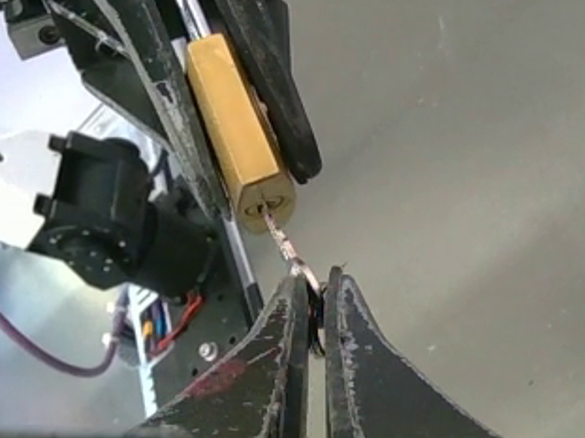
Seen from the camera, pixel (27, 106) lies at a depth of 32 in.
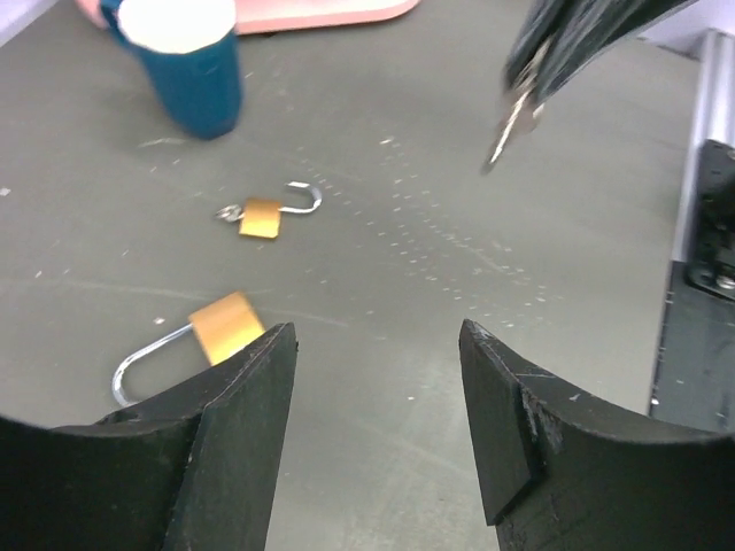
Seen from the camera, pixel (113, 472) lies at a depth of 2 in.
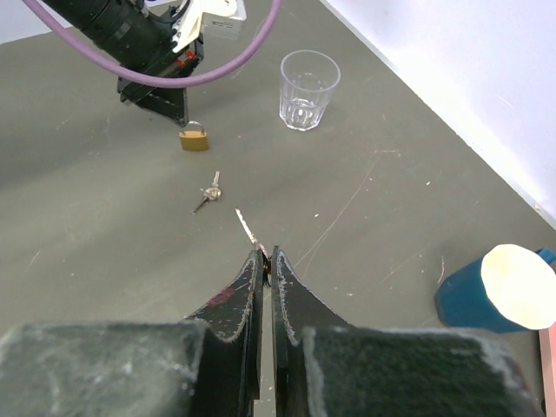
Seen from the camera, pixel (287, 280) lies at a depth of 4 in.
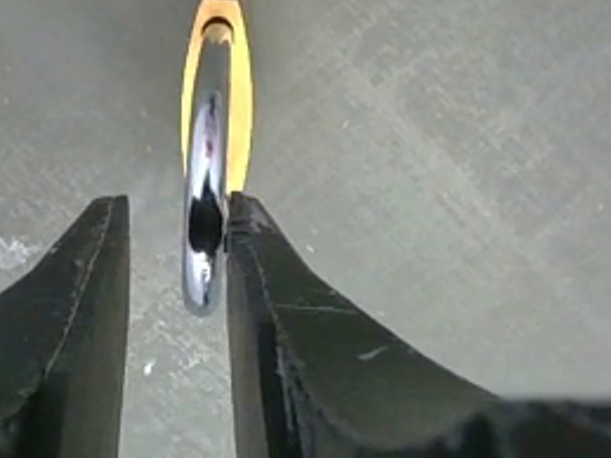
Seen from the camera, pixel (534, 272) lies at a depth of 11 in.
